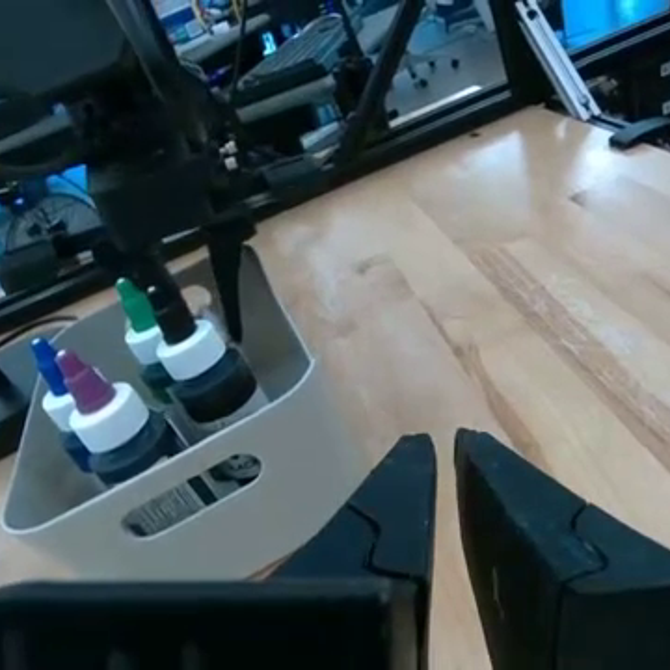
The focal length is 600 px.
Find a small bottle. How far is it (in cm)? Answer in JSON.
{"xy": [56, 399], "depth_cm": 25.8}
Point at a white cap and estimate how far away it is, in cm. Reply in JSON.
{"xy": [188, 356], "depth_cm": 25.9}
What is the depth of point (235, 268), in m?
0.349
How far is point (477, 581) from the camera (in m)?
0.090
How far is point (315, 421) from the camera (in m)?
0.246
